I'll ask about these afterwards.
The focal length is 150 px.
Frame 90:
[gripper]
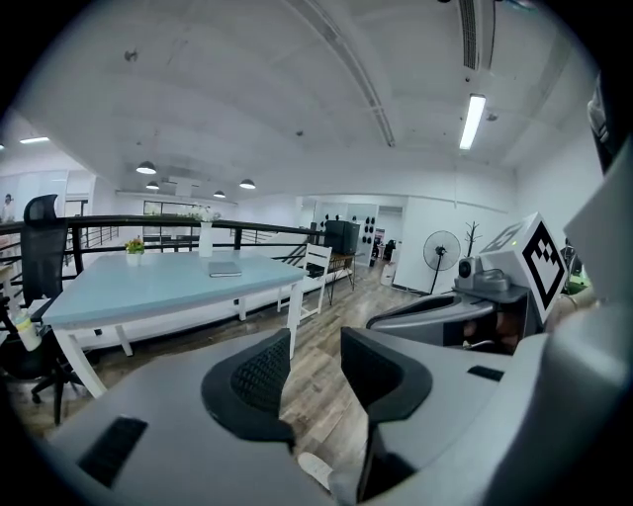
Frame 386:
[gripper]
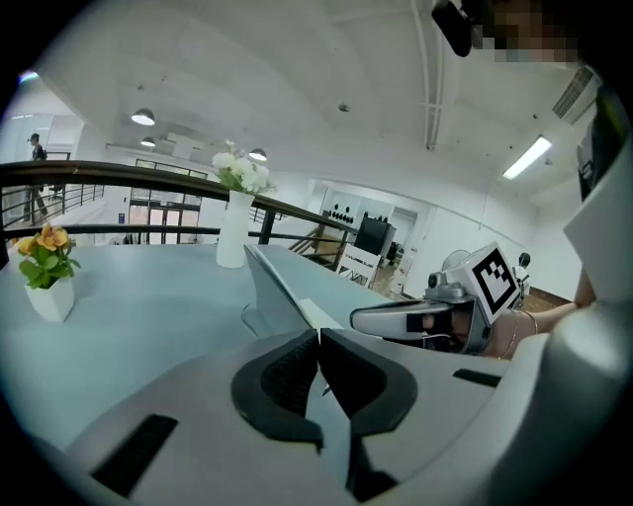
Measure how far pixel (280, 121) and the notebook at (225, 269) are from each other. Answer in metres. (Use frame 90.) 4.01
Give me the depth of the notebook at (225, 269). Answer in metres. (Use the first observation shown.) 0.70
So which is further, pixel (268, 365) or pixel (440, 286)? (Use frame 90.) pixel (440, 286)
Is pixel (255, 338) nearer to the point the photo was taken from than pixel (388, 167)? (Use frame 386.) yes
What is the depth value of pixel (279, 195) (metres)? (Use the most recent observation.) 4.97
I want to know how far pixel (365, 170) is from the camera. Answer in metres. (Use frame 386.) 3.41
